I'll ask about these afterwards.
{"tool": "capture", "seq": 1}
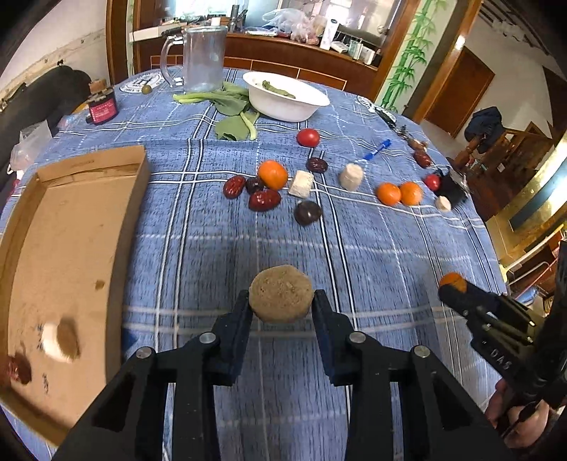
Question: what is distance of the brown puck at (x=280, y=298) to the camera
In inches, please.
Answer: 3.9

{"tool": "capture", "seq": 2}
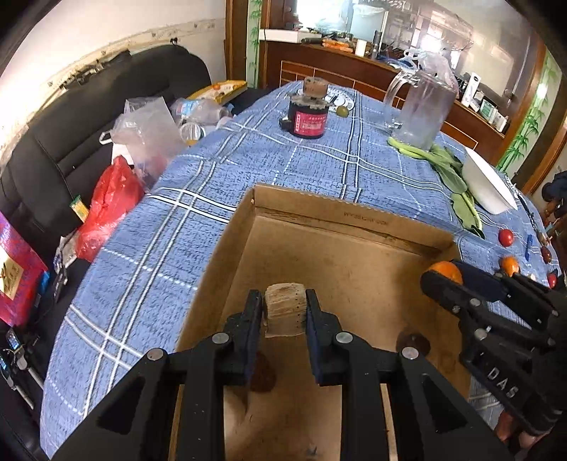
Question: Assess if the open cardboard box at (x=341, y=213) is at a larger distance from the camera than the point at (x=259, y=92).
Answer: no

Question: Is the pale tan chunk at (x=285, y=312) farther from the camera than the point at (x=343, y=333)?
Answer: yes

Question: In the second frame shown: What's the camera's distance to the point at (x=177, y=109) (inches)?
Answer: 27.0

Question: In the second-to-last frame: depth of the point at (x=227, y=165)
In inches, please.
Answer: 9.6

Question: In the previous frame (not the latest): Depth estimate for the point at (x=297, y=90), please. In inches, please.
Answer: 13.6

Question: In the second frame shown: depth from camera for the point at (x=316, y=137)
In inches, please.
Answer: 11.7

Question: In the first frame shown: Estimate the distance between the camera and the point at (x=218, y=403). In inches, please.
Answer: 4.7

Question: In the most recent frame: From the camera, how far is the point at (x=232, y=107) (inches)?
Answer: 32.4

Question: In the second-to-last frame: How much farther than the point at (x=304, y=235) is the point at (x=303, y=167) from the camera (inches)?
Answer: 2.3

